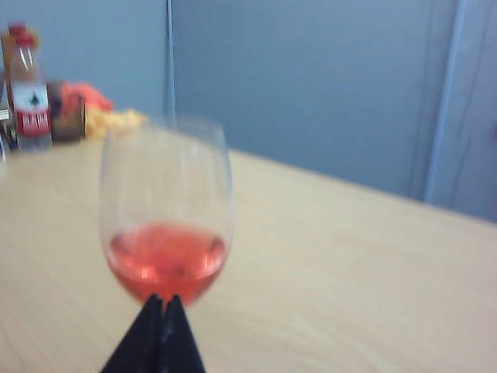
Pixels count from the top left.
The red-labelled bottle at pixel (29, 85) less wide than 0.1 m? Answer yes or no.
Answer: Yes
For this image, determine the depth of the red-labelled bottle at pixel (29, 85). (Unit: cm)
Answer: 92.7 cm
